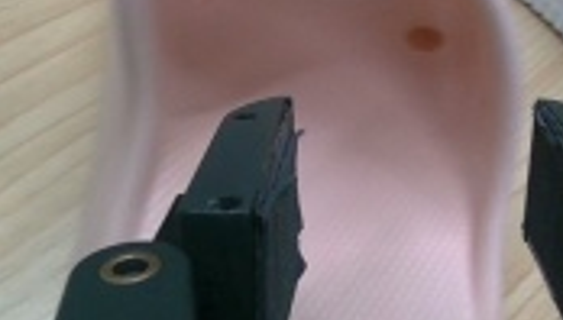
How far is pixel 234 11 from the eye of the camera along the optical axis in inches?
7.87

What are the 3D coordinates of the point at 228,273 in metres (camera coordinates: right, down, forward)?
(-0.006, 0.013, 0.080)

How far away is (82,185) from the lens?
0.594 feet

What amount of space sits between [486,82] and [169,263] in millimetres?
126

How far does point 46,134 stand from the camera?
188mm

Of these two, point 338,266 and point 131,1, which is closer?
point 131,1

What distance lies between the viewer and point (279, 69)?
0.197m

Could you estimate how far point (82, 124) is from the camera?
0.625 feet

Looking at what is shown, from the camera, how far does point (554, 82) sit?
22.1 centimetres

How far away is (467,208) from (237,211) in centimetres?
11.4

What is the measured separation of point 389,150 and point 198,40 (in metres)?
0.060

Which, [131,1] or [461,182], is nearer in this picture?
[131,1]

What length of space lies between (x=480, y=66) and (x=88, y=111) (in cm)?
10.4

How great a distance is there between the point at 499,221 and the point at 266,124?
3.82 inches

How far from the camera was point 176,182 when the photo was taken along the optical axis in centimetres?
17.7

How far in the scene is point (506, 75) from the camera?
0.569 ft

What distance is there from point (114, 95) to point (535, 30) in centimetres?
14.0

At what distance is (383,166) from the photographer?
0.186 meters

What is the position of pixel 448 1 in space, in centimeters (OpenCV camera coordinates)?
(4.6, -4.3, 18.8)

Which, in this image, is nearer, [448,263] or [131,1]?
[131,1]

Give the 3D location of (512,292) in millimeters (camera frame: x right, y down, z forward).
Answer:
(61, 35, 178)
